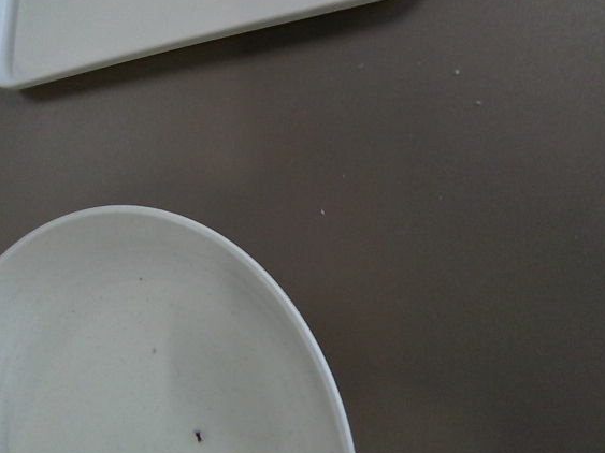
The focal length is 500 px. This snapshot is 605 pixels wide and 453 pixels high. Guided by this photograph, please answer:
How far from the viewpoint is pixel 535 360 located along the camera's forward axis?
0.634 feet

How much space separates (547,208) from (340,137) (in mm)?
98

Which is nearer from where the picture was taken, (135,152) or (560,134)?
(560,134)

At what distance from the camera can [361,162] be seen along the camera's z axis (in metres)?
0.235

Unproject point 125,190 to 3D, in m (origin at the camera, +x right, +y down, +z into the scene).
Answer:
(-0.102, -0.021, 0.288)

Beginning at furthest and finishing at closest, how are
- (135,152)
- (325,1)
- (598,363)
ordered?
1. (135,152)
2. (325,1)
3. (598,363)

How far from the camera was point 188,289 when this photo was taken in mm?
188

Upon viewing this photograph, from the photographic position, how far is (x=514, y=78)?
0.213 metres

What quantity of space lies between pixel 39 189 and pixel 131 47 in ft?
0.352

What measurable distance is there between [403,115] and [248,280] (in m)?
0.108

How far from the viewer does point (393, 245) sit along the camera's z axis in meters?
0.222

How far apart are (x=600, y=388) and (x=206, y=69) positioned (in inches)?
9.51

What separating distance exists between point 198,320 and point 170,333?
13 millimetres

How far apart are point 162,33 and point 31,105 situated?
10.9cm

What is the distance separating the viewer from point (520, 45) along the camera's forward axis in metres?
0.215

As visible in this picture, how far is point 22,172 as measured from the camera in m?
0.324

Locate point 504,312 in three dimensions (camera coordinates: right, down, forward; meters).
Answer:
(0.082, 0.035, 0.200)

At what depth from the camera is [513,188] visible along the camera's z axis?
8.13 inches

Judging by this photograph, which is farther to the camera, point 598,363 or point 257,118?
point 257,118

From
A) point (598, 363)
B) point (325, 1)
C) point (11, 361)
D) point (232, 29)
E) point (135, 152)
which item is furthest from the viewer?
point (135, 152)

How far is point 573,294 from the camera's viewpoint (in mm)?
192

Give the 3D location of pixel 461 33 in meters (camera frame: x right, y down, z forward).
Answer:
(0.073, -0.088, 0.226)

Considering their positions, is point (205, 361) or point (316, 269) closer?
point (205, 361)
